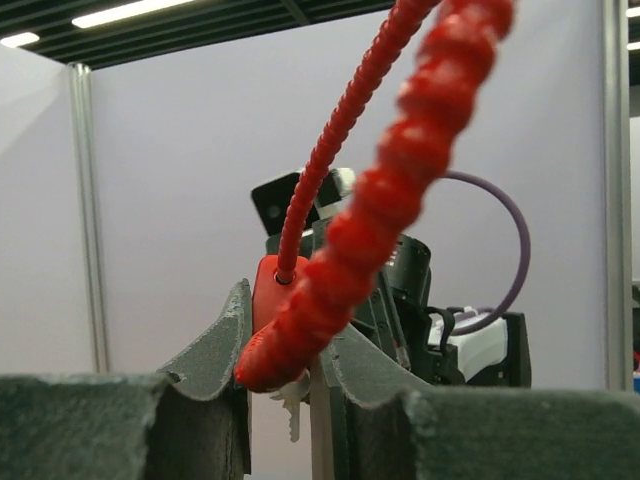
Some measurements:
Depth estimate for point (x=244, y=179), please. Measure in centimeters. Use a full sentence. The camera sees point (x=244, y=179) at a depth of 86.8 cm.
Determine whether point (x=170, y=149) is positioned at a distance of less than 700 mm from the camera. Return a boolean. false
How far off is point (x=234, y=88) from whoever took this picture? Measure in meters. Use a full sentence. From the lens, point (x=234, y=88) is about 0.861 m away.
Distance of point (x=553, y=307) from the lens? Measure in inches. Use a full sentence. Point (x=553, y=307) sits 29.0 in from the camera.
